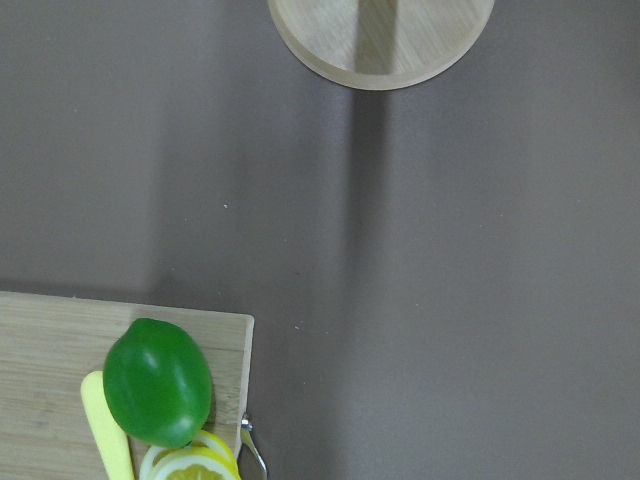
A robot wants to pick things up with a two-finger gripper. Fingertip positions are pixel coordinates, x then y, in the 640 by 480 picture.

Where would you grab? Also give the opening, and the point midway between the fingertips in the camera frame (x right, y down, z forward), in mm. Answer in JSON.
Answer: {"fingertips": [[141, 306], [198, 449]], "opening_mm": 89, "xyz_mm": [-89, 81, 270]}

